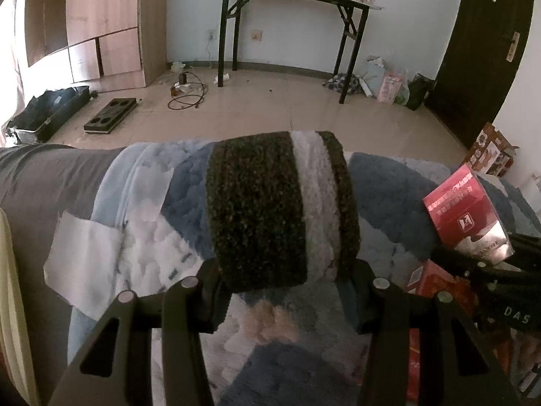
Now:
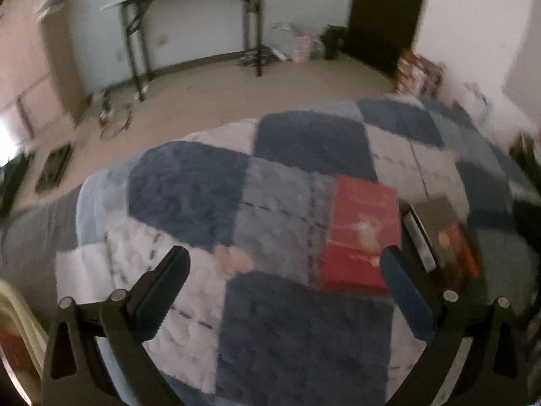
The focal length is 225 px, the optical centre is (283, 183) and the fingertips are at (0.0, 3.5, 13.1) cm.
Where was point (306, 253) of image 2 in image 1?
[363, 342]
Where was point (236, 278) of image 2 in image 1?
[269, 346]
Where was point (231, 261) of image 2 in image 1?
[271, 324]
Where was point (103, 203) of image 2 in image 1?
[135, 184]
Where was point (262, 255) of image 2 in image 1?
[313, 329]
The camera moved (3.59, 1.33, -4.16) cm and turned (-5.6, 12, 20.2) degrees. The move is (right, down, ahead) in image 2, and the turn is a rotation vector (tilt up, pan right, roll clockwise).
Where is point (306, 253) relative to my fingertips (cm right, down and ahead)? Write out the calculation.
In image 1: (363, 342)
Lens distortion: too large to triangulate
Depth ≈ 16.8 cm
Right of the camera ≈ 1.8 cm
Down from the camera ≈ 5.5 cm
Offset = (right, down, depth) − fingertips = (1.8, 5.5, 16.8) − (0.0, 3.5, 13.1) = (1.8, 2.0, 3.7) cm
Would the fingertips close on that exact spot? no
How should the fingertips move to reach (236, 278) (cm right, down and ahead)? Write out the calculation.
In image 1: (269, 346)
Lens distortion: too large to triangulate
Depth ≈ 15.2 cm
Right of the camera ≈ -3.4 cm
Down from the camera ≈ 7.0 cm
Offset = (right, down, depth) − fingertips = (-3.4, 7.0, 15.2) − (0.0, 3.5, 13.1) = (-3.4, 3.5, 2.1) cm
Would the fingertips close on that exact spot? no
